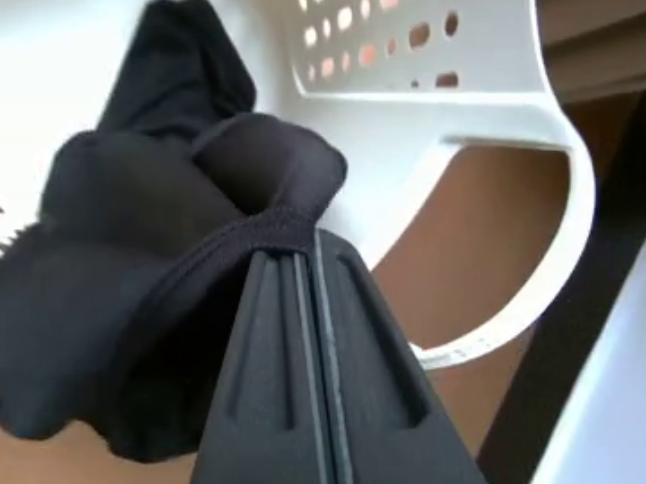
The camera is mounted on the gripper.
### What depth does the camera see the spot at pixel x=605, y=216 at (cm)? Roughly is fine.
Approx. 74 cm.

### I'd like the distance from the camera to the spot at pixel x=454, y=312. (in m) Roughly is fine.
Approx. 0.69 m.

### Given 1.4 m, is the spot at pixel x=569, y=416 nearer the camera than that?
Yes.

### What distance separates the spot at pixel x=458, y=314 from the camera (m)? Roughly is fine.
Approx. 0.69 m.

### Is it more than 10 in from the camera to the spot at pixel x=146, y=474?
Yes.

